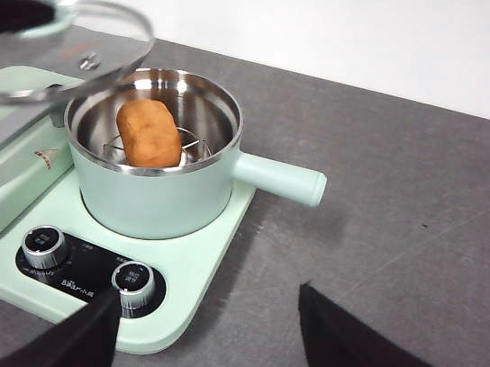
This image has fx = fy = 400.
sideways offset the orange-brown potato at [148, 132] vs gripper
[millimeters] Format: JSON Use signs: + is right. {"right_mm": -54}
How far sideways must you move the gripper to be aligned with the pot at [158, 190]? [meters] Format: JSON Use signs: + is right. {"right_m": -0.043}
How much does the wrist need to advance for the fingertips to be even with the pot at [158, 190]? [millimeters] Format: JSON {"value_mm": 211}
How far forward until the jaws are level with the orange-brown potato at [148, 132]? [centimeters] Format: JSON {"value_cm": 25.2}
